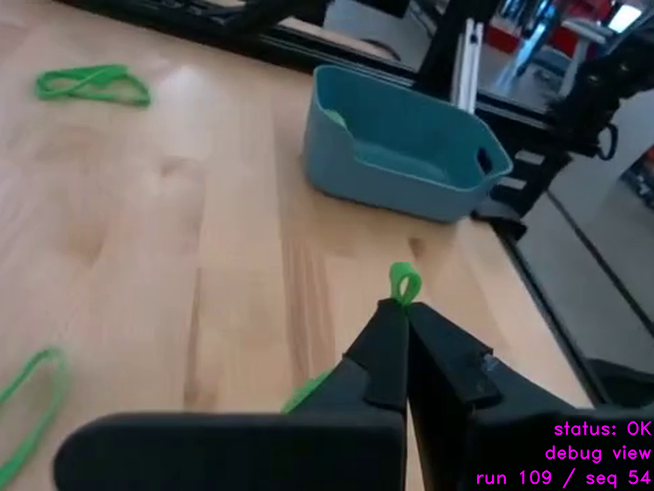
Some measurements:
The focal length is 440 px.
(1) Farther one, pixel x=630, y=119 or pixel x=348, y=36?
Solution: Pixel x=630, y=119 sits farther back.
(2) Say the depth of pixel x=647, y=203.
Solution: 2954 millimeters from the camera.
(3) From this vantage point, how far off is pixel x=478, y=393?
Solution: Around 60 millimeters.
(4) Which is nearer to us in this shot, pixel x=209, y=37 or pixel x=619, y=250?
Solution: Pixel x=209, y=37 is closer.
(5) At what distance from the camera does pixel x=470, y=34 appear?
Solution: Somewhere near 455 millimeters.
